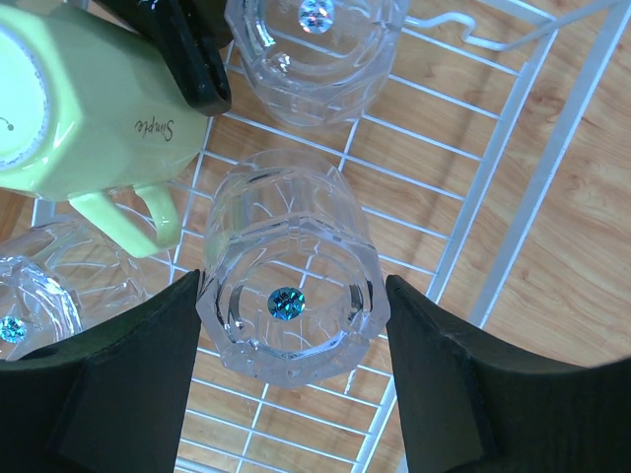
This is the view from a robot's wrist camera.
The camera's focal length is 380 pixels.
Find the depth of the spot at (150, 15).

From the look of it, the spot at (150, 15) is 14.5 cm from the camera.

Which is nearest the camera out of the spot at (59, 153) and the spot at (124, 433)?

Of the spot at (59, 153) and the spot at (124, 433), the camera is closer to the spot at (124, 433).

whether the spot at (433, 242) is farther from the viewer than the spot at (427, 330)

yep

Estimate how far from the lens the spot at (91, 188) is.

The depth of the spot at (91, 188) is 15.3 cm.

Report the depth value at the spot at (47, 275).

The depth at the spot at (47, 275) is 16.6 cm.

